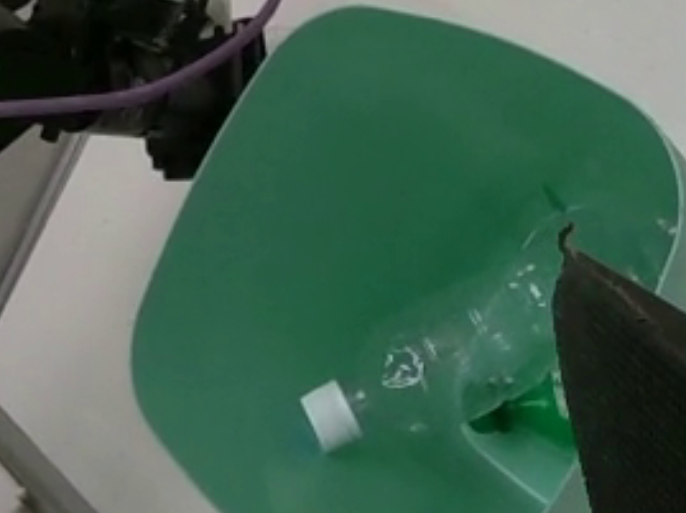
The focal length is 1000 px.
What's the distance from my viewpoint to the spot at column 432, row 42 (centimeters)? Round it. around 41 cm
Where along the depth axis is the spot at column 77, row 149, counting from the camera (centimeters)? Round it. around 94 cm
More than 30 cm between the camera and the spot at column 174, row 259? yes
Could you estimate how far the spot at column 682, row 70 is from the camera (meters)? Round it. around 0.60 m
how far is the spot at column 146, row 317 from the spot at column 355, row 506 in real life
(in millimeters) around 125 mm
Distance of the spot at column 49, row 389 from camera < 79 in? yes
